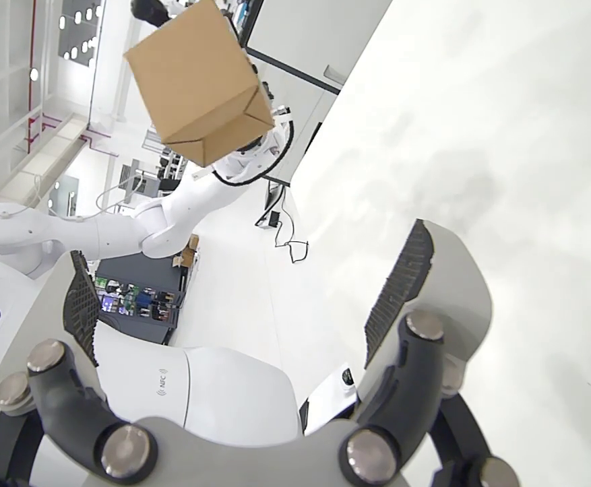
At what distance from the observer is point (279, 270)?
2.327 m

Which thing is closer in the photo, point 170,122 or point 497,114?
point 170,122

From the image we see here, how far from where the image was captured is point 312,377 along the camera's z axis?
164.4cm

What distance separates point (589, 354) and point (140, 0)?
2500 mm

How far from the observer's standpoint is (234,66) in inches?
8.61

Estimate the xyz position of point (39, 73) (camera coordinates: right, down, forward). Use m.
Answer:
(-4.555, -3.030, 5.024)

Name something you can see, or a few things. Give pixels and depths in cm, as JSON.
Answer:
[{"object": "carton", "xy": [199, 83], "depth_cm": 22.1}]

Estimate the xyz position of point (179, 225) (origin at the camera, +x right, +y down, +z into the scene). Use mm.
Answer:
(-218, -33, 583)

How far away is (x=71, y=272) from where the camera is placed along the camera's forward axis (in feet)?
0.311

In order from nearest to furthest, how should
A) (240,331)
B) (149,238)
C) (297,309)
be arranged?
(149,238) → (297,309) → (240,331)

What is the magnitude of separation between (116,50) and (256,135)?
681.5cm

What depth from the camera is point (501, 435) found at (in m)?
0.288

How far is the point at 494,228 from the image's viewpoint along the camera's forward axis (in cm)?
34.5

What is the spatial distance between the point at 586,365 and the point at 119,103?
708.5 cm

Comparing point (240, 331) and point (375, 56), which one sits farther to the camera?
point (240, 331)

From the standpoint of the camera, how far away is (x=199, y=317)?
151.81 inches

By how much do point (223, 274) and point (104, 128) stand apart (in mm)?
4549

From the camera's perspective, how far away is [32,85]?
16.504 ft
